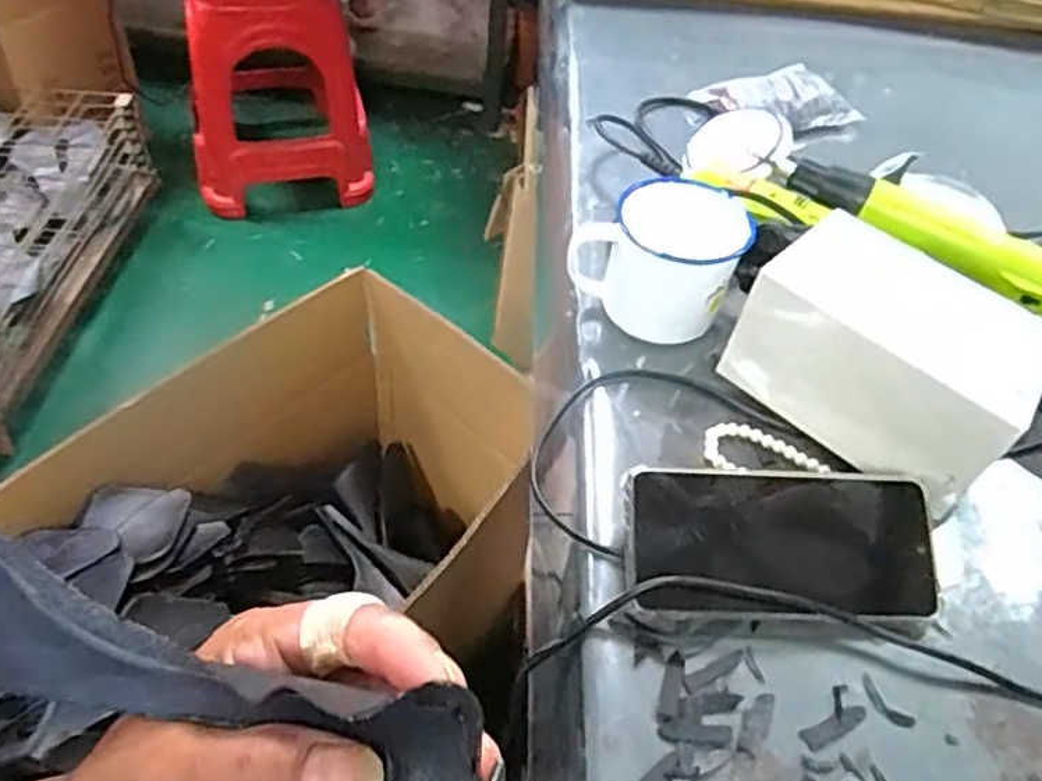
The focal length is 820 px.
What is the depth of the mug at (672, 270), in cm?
55.7
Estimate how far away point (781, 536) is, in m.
0.435
